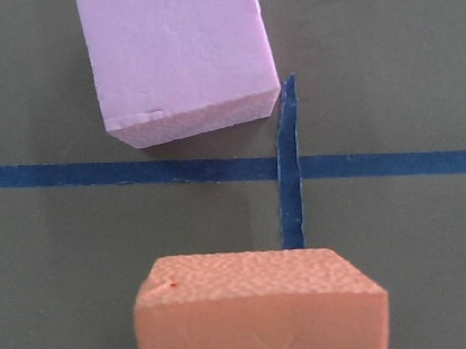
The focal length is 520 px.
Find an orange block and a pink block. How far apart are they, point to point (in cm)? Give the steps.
Orange block: pixel (261, 323), depth ≈ 11.8 cm
Pink block: pixel (175, 47), depth ≈ 17.2 cm
Gap in the image plane ≈ 7.5 cm
Depth gap = 17.2 - 11.8 = 5.4 cm
Total distance = √(gap in the image plane² + depth gap²) = √(7.5² + 5.4²) = 9.2 cm
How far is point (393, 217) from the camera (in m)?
0.22
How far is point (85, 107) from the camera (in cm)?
22.9
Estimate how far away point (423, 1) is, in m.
0.23
